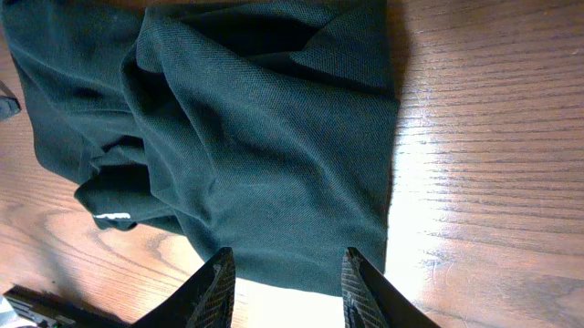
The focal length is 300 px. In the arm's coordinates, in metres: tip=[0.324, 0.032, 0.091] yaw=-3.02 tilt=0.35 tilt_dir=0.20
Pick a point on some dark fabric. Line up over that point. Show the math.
Dark fabric: at (212, 107)
Going straight down, the gripper lands at: (337, 171)
Offset right in the image ≈ -0.069 m
Offset up in the image ≈ 0.030 m
Image right, in the arm's axes = (cos(yaw), sin(yaw)) = (cos(-3.02), sin(-3.02)) = (-0.993, -0.121)
Image up, in the arm's axes = (-sin(yaw), cos(yaw)) = (0.121, -0.993)
Move = offset right × image right + offset up × image up = -0.069 × (-0.993, -0.121) + 0.030 × (0.121, -0.993) = (0.072, -0.021) m
New position = tip + move = (0.324, 0.032) + (0.072, -0.021) = (0.396, 0.011) m
Distance to move = √(0.072² + (-0.021)²) = 0.075 m
Already lined up (within 0.02 m)? 0.075 ≥ 0.02, so no
